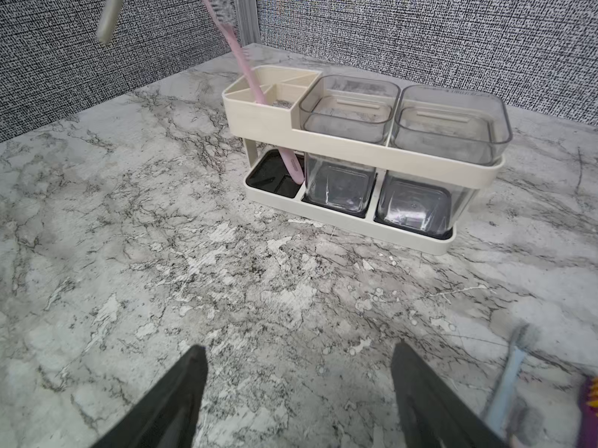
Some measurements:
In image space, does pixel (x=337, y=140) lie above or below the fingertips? In the shot, pixel (x=337, y=140) is above the fingertips.
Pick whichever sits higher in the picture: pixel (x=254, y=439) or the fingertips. In the picture, the fingertips appear higher than pixel (x=254, y=439).
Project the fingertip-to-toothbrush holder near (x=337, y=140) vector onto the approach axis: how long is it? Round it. 14 cm along the approach axis.
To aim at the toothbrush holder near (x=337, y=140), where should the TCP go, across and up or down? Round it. Move 3 cm right and 5 cm up to align with the toothbrush holder near (x=337, y=140).
